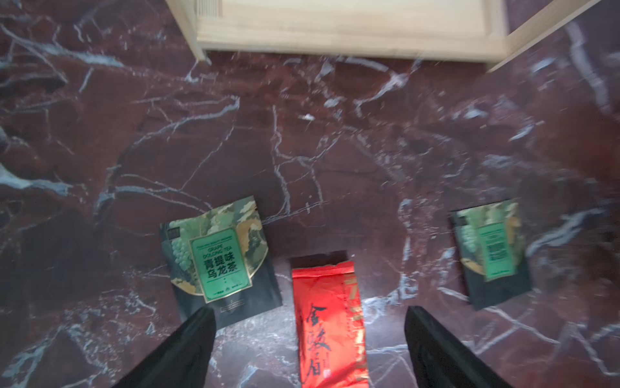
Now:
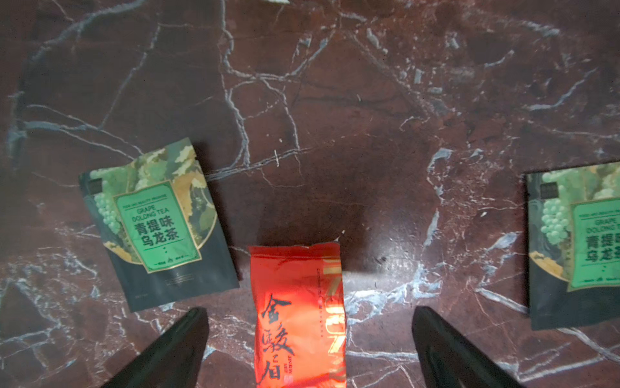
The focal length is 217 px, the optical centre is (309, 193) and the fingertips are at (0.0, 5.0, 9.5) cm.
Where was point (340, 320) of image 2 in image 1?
[360, 316]
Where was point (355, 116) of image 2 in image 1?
[355, 181]
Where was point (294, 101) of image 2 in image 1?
[318, 173]
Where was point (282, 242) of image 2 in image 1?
[311, 267]
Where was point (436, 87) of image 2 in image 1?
[397, 165]
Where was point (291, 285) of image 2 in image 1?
[325, 294]
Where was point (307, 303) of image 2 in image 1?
[337, 306]
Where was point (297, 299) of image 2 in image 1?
[330, 304]
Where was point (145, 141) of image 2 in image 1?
[214, 199]
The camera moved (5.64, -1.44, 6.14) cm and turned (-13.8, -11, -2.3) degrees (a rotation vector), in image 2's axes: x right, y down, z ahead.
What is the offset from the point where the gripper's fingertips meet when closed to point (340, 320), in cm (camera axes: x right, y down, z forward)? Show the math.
In image 1: (360, 316)
Lens distortion: small
Without the rotation = (360, 316) rotated by (13.8, 11, 2.3) degrees = (395, 262)
Parallax in y = 262 - 320 = -58 px
Pixels from centre = 262 - 193 = 69 px
Depth = (focal length * move down - pixels from centre * move ahead) / parallax = (217 * (-1.44) - 69 * 6.14) / (-58) = (-312.48 - 423.66) / (-58) = -736.14 / (-58) = 12.7 cm
Right of the camera ~ 1.8 cm
Down from the camera ~ 7.0 cm
From the fingertips = (right, down, depth) - fingertips = (1.8, 7.0, 12.7) - (0.0, 5.0, 9.5) = (1.8, 2.0, 3.2) cm
Between the fingers? no
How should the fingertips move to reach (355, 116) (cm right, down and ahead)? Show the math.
In image 1: (355, 181)
Lens distortion: small
Without the rotation = (355, 181) rotated by (13.8, 11, 2.3) degrees = (406, 127)
Parallax in x = 406 - 355 = 51 px
Pixels from centre = 406 - 309 = 97 px
Depth = (focal length * move right - pixels from centre * move ahead) / parallax = (217 * 5.64 - 97 * 6.14) / 51 = (1223.88 - 595.58) / 51 = 628.3 / 51 = 12.3 cm
Right of the camera ~ 2.6 cm
Down from the camera ~ -4.1 cm
From the fingertips = (right, down, depth) - fingertips = (2.6, -4.1, 12.3) - (0.0, 5.0, 9.5) = (2.6, -9.1, 2.8) cm
Between the fingers? no
